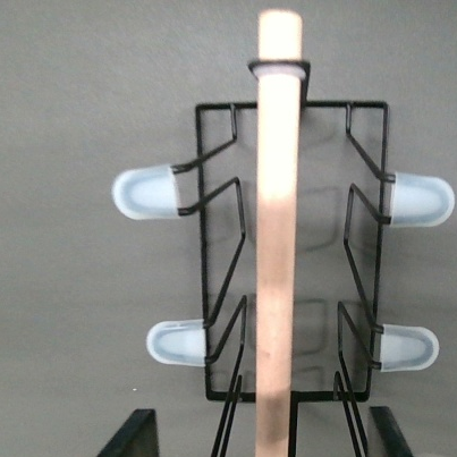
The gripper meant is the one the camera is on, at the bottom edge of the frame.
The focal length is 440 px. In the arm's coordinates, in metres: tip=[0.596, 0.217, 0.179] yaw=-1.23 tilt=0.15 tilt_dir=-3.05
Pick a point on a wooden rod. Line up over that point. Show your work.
Wooden rod: pixel (273, 285)
Where the gripper would land: (265, 433)
Offset right in the image ≈ 0.005 m
Offset up in the image ≈ 0.060 m
Image right, in the arm's axes = (cos(yaw), sin(yaw)) = (cos(-1.23), sin(-1.23)) = (0.334, -0.942)
Image up, in the arm's axes = (-sin(yaw), cos(yaw)) = (0.942, 0.334)
Move = offset right × image right + offset up × image up = 0.005 × (0.334, -0.942) + 0.060 × (0.942, 0.334) = (0.058, 0.015) m
Goal = tip + move = (0.596, 0.217) + (0.058, 0.015) = (0.654, 0.232) m
Length of the move = √(0.058² + 0.015²) = 0.060 m
Already lined up (within 0.02 m)? 0.060 ≥ 0.02, so no
